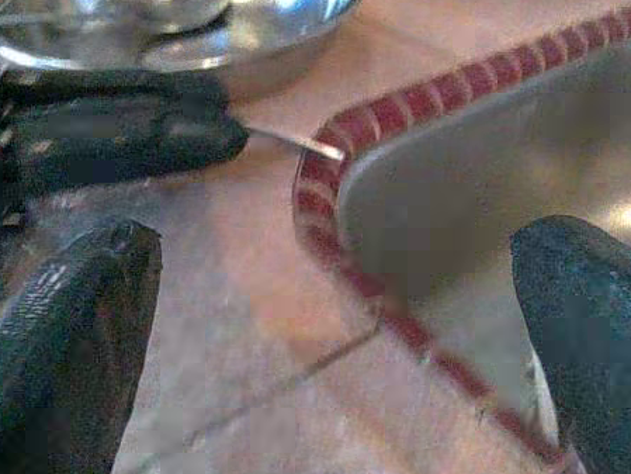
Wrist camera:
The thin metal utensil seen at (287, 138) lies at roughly 0.227 m from the camera.
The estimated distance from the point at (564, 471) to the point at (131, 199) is 0.153 m.
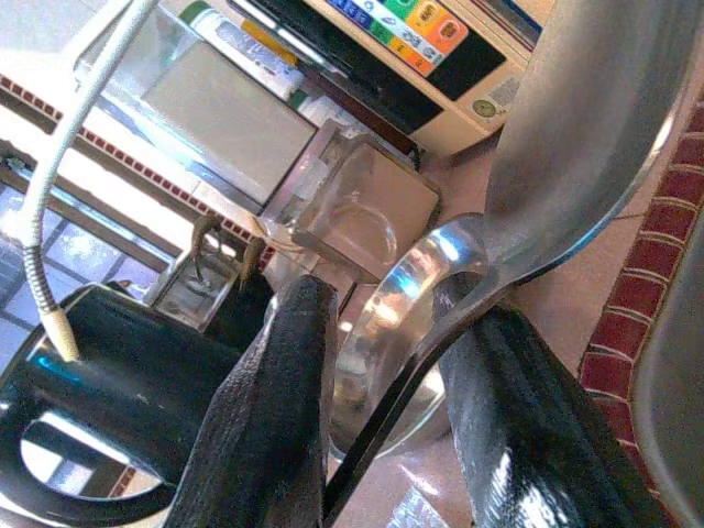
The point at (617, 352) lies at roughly 0.186 m from the camera.
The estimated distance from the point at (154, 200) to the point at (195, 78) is 0.532 m.
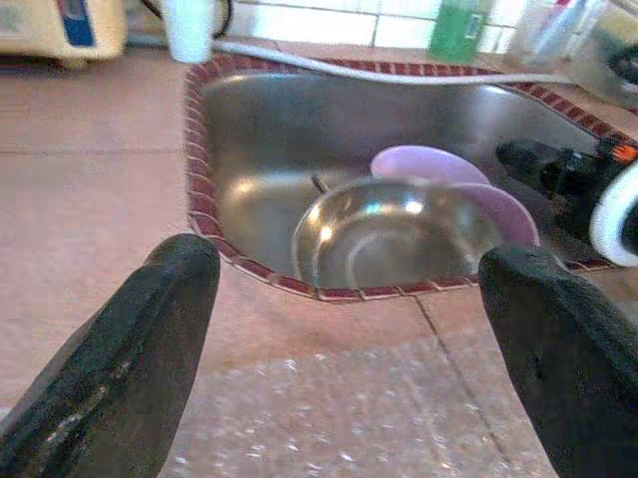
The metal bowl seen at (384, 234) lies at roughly 0.389 m from the camera.
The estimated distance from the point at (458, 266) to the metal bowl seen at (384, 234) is 0.074 m.
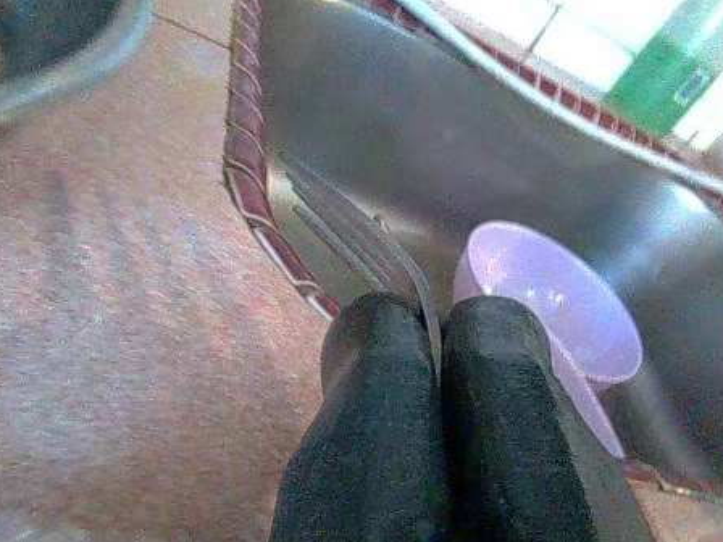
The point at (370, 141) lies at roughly 0.436 m from the camera.
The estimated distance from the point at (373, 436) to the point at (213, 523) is 0.043 m.
